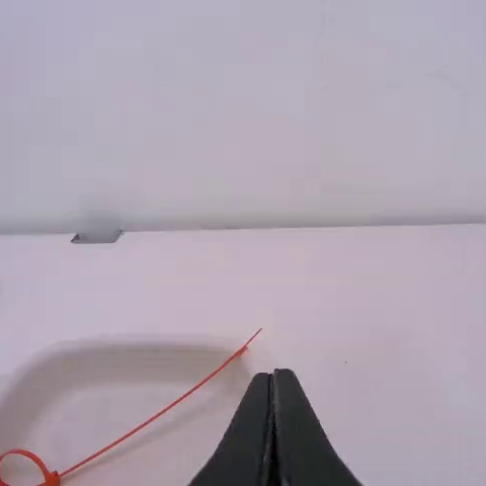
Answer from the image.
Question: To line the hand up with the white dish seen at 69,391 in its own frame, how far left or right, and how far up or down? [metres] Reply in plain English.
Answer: In gripper coordinates, pointing the fingers straight at the white dish seen at 69,391 calls for a shift of 0.170 metres to the left and 0.176 metres down.

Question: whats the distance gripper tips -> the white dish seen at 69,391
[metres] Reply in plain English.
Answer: Measured from the fingertips, the white dish seen at 69,391 is 0.298 metres away.

